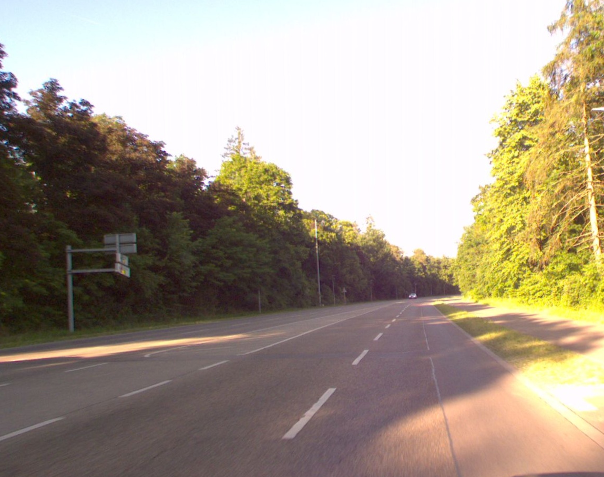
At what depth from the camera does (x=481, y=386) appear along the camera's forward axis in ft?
25.9

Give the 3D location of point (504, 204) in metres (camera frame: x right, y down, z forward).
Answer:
(17.42, -3.00, 41.68)

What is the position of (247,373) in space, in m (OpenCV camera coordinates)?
(-1.01, 2.69, 10.45)

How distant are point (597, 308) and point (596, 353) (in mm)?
14692

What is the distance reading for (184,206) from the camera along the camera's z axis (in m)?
46.7

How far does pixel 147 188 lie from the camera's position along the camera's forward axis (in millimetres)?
44025

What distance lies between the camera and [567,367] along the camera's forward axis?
8.90 metres

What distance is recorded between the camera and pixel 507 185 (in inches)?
1578

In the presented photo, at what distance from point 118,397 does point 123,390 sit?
632mm

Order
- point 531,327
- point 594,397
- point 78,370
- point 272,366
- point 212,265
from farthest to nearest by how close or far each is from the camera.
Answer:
point 212,265
point 531,327
point 78,370
point 272,366
point 594,397

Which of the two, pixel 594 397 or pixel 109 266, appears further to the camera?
pixel 109 266

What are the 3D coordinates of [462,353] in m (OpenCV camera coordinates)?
(4.10, 2.88, 12.27)

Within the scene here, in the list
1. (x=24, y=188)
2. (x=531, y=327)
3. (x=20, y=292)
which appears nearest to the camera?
(x=531, y=327)

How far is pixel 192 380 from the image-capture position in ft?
33.0

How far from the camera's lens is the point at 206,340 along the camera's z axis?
2011 centimetres

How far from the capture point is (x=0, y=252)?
25390mm

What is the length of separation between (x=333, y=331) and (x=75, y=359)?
391 inches

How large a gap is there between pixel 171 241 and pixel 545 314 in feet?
88.9

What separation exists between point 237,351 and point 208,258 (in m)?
31.5

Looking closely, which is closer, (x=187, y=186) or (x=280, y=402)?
(x=280, y=402)

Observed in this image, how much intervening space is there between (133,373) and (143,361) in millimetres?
2335

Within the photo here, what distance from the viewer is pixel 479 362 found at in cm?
1055
